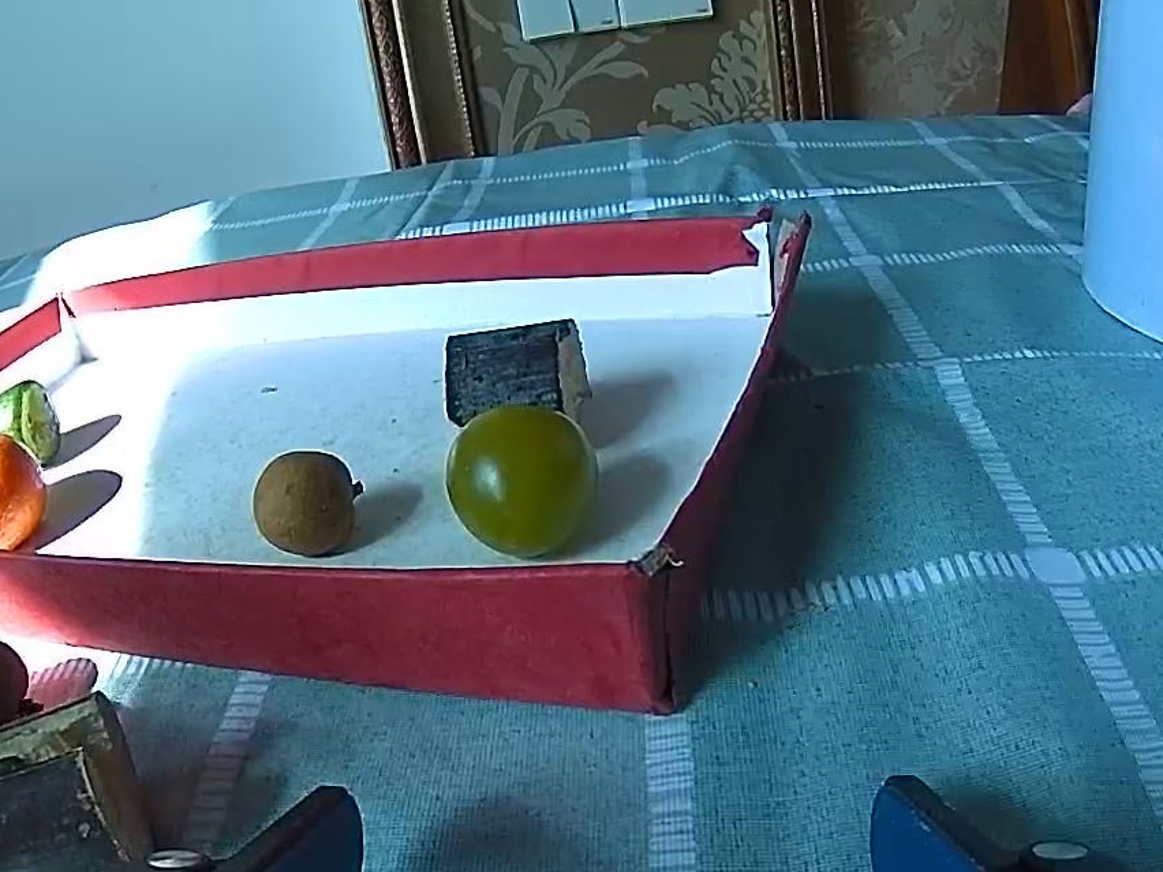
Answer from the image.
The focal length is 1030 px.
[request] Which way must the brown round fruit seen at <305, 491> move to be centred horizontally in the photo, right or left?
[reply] Right
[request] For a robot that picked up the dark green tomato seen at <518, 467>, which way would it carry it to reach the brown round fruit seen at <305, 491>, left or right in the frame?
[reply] Left
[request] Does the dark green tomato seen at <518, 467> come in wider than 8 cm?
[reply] Nope
